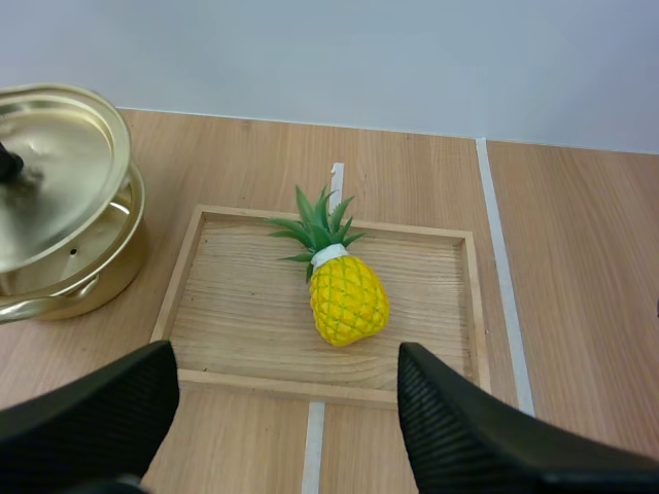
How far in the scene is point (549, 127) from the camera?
0.443 meters

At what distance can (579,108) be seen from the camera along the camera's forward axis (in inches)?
16.50

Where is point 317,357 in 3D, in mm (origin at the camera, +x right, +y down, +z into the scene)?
(-12, 85, 318)

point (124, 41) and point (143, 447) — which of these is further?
point (124, 41)

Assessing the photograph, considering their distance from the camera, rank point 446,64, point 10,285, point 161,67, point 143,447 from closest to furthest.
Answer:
1. point 143,447
2. point 10,285
3. point 446,64
4. point 161,67

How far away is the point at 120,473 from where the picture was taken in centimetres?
8.7

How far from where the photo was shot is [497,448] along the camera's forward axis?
6.1 centimetres

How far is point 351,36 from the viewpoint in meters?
0.371

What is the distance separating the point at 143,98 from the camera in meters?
0.455

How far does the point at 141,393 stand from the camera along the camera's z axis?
0.317ft

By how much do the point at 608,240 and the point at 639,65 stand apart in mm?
166

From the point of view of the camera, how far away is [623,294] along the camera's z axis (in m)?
0.366

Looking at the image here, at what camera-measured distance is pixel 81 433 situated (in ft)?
0.244

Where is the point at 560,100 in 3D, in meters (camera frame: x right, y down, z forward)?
(0.237, -0.156, 0.412)

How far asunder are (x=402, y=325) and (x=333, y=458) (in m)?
0.115

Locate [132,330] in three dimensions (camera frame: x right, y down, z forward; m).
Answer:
(-0.167, 0.067, 0.332)

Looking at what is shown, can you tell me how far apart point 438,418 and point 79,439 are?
70 mm

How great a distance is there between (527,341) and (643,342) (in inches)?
4.01

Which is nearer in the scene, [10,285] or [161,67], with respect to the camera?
[10,285]

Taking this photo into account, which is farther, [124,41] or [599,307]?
[124,41]

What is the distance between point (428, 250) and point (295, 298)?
13.2 cm

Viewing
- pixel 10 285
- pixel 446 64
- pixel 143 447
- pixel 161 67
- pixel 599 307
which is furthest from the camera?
pixel 161 67

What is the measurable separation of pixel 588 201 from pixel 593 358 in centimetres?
17.7
